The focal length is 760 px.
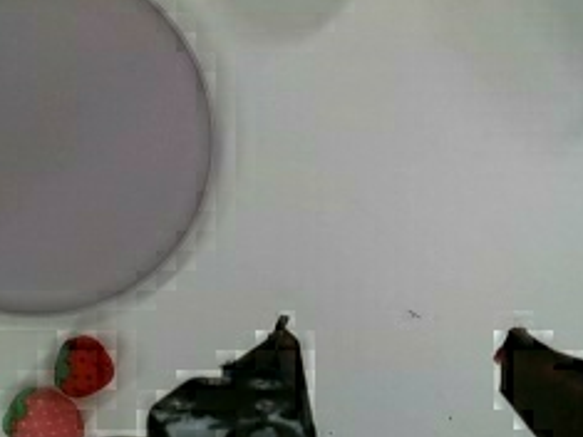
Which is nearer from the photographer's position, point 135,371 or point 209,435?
point 209,435

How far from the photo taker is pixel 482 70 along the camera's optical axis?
0.55 m

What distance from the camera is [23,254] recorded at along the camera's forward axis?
0.52 meters

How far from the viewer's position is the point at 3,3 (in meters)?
0.49

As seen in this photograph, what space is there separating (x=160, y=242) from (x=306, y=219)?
0.10 m

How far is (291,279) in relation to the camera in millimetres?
539

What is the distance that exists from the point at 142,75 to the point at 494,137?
0.25 metres

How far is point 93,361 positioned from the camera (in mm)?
522

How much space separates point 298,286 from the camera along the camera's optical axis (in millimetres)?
539

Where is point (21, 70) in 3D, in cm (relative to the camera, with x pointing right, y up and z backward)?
(-18.1, 9.9, -50.6)

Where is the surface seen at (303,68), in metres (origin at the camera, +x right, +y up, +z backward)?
(0.009, 0.107, -0.547)

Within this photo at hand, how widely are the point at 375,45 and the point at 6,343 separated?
0.34m

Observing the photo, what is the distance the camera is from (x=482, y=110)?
547mm

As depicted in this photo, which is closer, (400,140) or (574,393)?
(574,393)

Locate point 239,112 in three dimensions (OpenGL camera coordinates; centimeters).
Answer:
(-3.7, 7.5, -54.4)

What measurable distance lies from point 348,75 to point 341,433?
25.2 cm

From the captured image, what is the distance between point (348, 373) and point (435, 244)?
0.357ft

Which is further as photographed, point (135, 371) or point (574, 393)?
point (135, 371)

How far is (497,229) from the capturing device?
54.3 cm

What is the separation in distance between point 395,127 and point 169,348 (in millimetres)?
223

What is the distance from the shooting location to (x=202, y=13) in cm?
54.4
